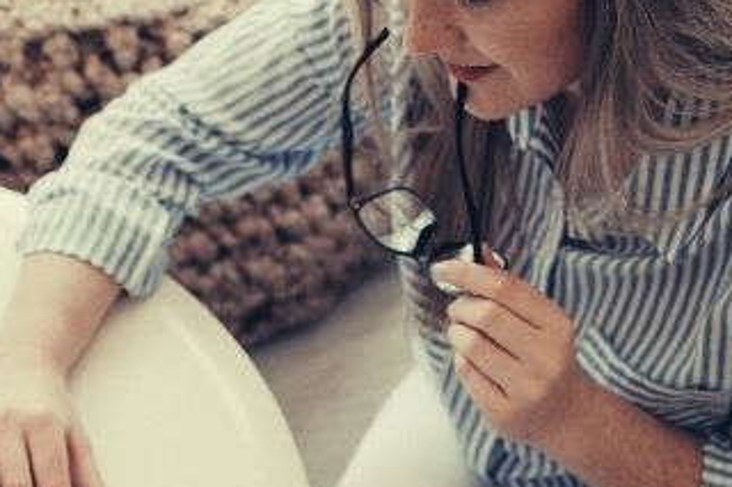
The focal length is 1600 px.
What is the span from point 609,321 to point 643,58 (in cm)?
22

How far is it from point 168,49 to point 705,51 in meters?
0.61

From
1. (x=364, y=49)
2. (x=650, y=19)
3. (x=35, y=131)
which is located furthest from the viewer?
(x=35, y=131)

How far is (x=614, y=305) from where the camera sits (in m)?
0.93

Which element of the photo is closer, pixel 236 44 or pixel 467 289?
pixel 467 289

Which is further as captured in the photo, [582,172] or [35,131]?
[35,131]

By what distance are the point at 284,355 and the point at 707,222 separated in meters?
0.77

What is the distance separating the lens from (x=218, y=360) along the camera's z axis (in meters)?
0.90

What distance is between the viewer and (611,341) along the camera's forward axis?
94cm

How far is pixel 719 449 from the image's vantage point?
917 mm

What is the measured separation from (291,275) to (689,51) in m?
0.76

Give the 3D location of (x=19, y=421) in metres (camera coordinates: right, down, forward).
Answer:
(-0.18, 0.09, 0.83)

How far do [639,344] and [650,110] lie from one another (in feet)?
0.57

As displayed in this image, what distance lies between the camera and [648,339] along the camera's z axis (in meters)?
0.92

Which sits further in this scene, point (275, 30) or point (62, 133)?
point (62, 133)

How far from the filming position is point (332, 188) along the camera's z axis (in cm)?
146

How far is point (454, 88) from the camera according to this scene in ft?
2.96

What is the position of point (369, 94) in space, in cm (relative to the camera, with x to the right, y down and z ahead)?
(0, -9, 94)

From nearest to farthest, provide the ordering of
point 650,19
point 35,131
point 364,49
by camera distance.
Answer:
1. point 650,19
2. point 364,49
3. point 35,131

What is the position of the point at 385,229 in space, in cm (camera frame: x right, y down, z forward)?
(1, -1, 108)

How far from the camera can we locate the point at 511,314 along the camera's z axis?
0.81 meters

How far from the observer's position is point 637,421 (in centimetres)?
89

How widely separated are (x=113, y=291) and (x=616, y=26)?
33cm
